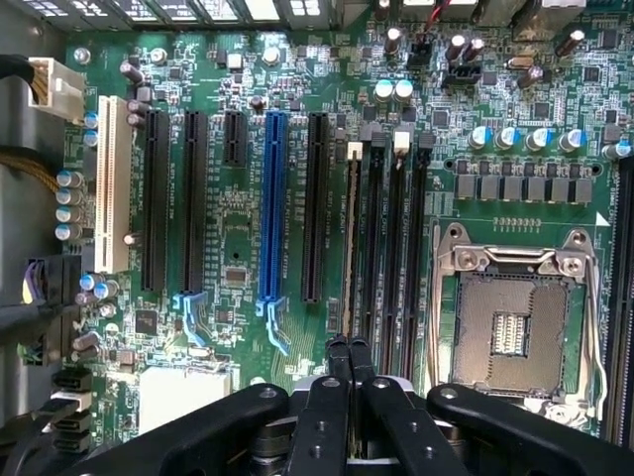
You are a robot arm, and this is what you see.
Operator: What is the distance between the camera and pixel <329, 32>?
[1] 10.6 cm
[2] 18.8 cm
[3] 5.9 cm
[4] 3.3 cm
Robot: [2]
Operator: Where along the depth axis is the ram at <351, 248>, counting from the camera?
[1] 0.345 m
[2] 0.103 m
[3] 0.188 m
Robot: [3]
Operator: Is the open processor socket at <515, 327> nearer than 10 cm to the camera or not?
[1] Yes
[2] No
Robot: [2]
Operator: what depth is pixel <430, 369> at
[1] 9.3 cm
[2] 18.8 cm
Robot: [2]
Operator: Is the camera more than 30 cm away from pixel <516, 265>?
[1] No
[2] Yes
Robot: [1]
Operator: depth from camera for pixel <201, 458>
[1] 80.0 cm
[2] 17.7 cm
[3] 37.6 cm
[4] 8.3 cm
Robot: [4]
